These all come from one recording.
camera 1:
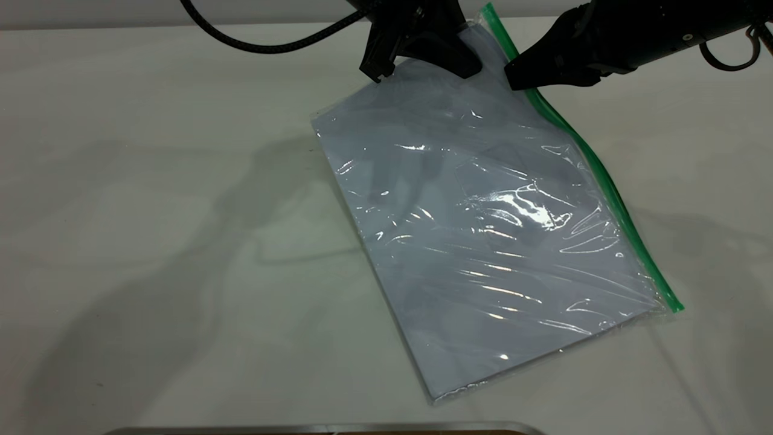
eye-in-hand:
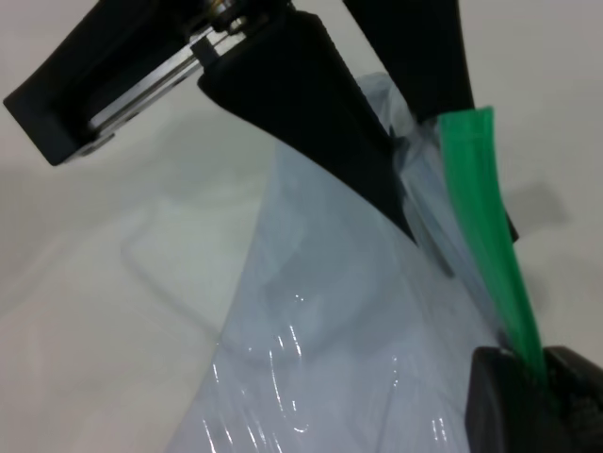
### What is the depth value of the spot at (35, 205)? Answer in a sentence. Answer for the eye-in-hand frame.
It's roughly 394 millimetres from the lens.

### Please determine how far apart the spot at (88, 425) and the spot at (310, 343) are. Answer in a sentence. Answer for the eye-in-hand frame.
My estimate is 133 millimetres.

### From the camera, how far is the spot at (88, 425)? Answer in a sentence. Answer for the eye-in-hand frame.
It's 317 millimetres away.

